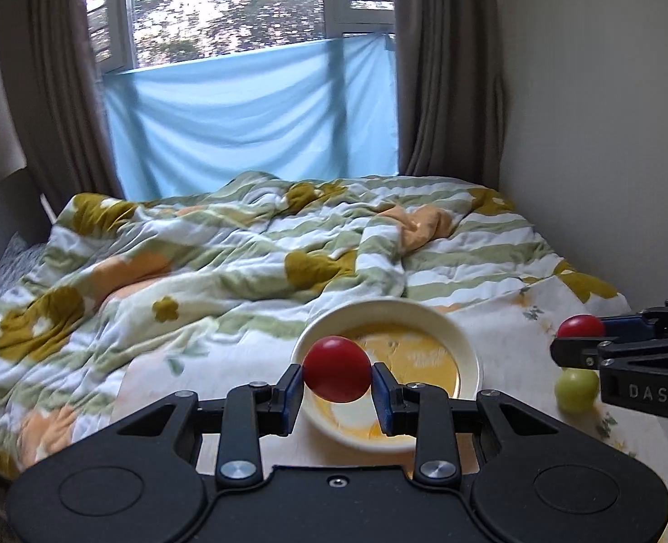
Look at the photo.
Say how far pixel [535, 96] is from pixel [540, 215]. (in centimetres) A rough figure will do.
45
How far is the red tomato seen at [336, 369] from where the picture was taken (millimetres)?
141
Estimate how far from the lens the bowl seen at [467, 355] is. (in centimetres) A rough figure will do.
34
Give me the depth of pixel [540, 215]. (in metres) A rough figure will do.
1.08
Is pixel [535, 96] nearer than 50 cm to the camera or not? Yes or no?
no
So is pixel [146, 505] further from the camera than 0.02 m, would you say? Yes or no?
yes
